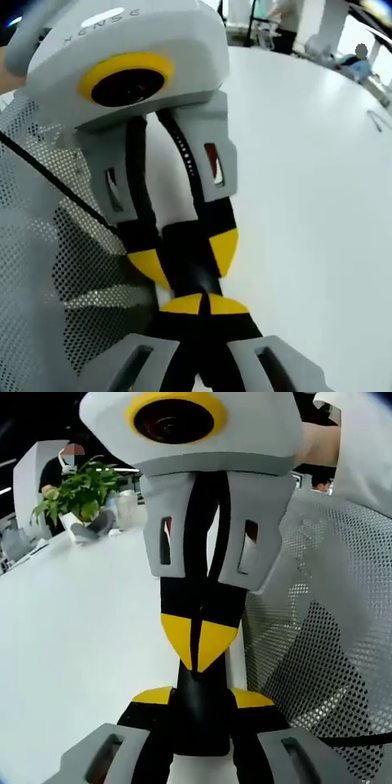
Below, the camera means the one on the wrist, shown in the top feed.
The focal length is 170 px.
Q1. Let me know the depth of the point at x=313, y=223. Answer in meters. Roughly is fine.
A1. 0.15 m

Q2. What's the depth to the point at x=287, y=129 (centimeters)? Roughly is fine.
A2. 22 cm

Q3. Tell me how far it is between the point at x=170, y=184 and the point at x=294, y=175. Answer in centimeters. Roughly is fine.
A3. 14 cm

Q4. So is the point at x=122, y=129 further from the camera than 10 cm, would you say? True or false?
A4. False

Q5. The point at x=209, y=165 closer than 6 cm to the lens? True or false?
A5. False

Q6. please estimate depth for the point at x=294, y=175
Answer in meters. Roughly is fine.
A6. 0.18 m

